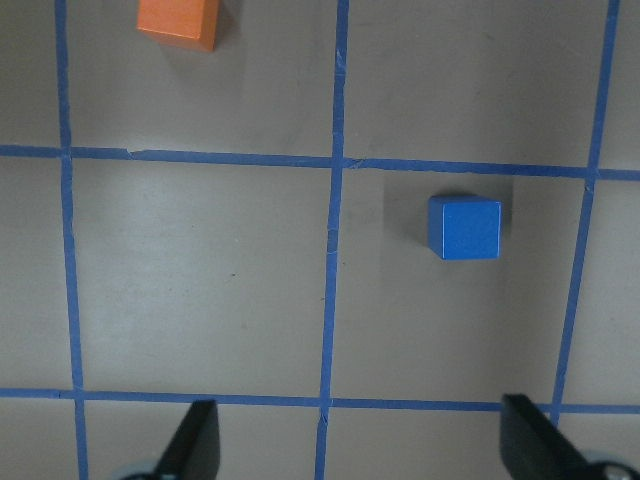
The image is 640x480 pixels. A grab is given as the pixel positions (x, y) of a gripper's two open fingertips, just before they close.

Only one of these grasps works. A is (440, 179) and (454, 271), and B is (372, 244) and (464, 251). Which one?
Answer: A

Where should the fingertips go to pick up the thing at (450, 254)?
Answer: [[420, 226], [501, 223]]

